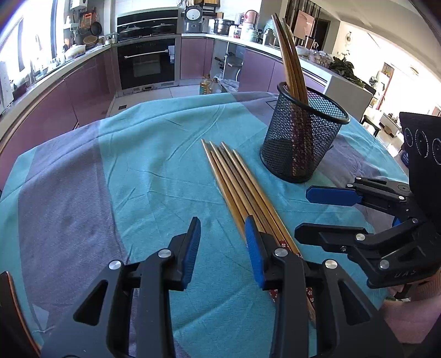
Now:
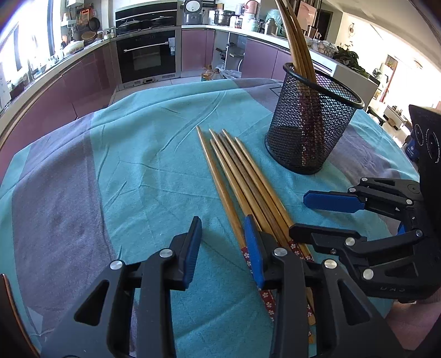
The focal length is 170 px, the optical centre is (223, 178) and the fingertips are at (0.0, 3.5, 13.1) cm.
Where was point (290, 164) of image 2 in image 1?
[282, 174]
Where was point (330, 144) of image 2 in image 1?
[318, 156]
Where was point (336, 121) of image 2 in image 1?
[324, 135]
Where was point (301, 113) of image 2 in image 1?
[293, 128]
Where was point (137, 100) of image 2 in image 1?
[142, 111]
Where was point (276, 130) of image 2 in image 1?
[270, 143]
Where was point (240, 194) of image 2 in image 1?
[238, 200]
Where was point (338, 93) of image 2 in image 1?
[326, 110]
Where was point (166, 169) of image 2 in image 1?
[171, 177]
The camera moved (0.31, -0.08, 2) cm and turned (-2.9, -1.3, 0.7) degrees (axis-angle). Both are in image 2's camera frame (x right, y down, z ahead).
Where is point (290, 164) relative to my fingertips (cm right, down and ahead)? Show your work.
In image 1: (282, 174)
Lens distortion: small
With the camera's turn undone = (282, 174) rotated by (2.9, 1.3, -0.7) degrees = (286, 165)
Parallax in x = 286 - 290 = -4 px, too small to triangulate
Estimated depth ≈ 15.5 cm
Right of the camera ≈ 6.5 cm
Down from the camera ≈ -1.4 cm
From the fingertips = (right, down, depth) - fingertips = (6.5, -1.4, 15.5) - (0.0, 3.5, 13.1) = (6.5, -4.9, 2.4) cm
Would the fingertips close on that exact spot? no
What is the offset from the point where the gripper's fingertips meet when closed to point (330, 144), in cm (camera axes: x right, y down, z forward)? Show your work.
In image 1: (318, 156)
Lens distortion: too large to triangulate
Estimated depth ≈ 13.1 cm
Right of the camera ≈ 9.8 cm
Down from the camera ≈ -3.1 cm
From the fingertips = (right, down, depth) - fingertips = (9.8, -3.1, 13.1) - (0.0, 3.5, 13.1) = (9.8, -6.6, 0.0) cm
Would the fingertips close on that exact spot? no
